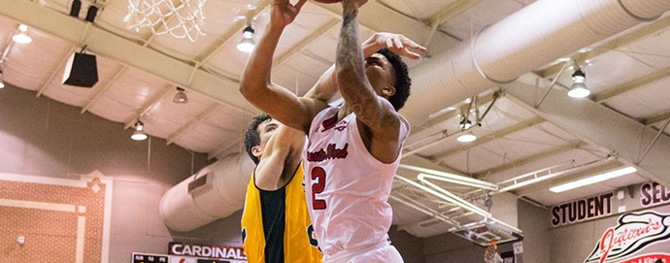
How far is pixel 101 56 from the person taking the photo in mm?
19761

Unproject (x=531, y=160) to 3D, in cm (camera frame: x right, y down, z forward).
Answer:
(452, 67, 2295)

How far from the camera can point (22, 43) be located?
834 inches

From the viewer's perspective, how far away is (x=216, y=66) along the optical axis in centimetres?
2021

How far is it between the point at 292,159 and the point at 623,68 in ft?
46.7

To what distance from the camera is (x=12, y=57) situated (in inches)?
893

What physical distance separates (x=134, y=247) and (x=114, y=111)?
3.40 metres

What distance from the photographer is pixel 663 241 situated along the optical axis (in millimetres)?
22515

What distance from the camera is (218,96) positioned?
2004cm

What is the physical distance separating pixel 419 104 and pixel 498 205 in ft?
32.2

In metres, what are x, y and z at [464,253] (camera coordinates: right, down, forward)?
(3.63, 3.42, 27.90)

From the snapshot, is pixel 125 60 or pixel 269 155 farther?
pixel 125 60

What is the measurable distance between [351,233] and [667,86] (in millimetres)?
16081

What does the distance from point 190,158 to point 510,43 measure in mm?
13704

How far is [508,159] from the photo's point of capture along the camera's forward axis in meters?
23.2

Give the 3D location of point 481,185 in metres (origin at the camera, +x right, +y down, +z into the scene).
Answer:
(3.34, 1.24, 22.83)

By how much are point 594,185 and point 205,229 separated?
9.76 metres

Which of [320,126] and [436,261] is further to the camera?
[436,261]

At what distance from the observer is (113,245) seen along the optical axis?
24448mm

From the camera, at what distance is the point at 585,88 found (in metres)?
16.9

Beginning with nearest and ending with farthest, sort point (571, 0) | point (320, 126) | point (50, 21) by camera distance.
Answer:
point (320, 126)
point (571, 0)
point (50, 21)

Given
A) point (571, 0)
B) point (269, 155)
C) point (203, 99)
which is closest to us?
point (269, 155)

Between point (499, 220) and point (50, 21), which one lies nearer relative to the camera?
point (50, 21)
